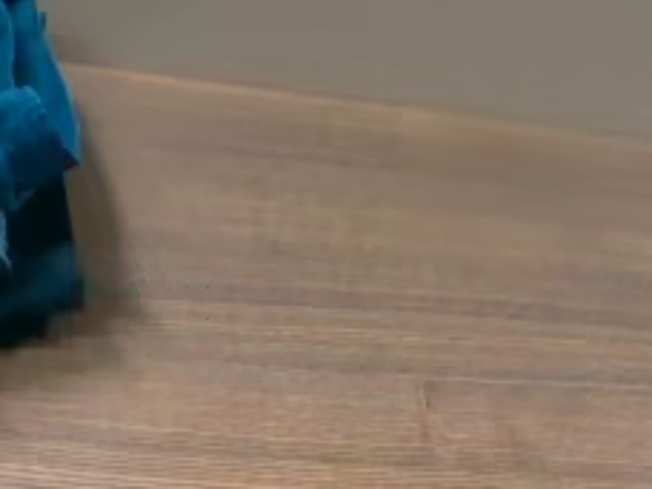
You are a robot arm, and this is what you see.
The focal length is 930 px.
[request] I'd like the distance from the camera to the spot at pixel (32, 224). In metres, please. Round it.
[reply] 0.37
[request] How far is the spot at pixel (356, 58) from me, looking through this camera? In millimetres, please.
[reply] 600
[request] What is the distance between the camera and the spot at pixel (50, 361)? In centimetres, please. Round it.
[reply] 37
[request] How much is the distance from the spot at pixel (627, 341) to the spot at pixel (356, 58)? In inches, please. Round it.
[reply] 11
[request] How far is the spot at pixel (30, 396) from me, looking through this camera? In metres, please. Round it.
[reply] 0.36
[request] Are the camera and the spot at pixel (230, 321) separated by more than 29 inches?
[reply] no
